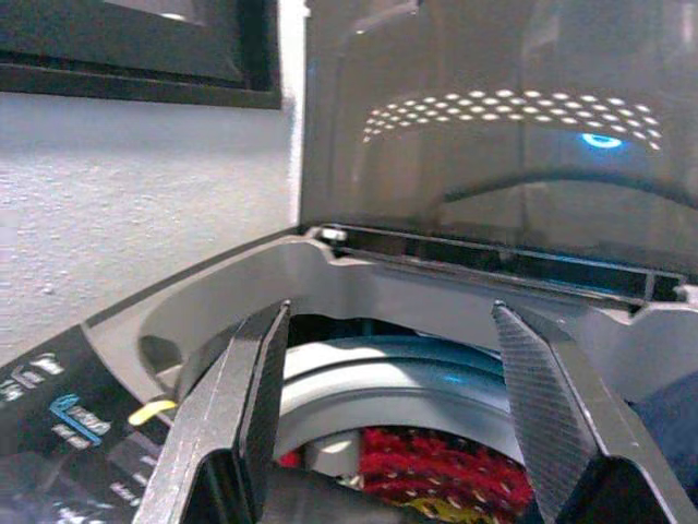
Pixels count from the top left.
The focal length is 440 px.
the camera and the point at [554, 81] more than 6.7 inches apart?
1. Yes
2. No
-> 1
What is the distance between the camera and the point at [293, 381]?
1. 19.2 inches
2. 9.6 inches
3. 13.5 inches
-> 1
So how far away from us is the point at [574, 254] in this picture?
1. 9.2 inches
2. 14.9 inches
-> 2
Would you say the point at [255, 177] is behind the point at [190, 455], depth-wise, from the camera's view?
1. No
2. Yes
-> 2
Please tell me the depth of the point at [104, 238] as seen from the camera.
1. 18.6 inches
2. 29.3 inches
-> 1
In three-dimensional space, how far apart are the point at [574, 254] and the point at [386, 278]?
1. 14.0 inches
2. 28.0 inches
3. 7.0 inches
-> 3
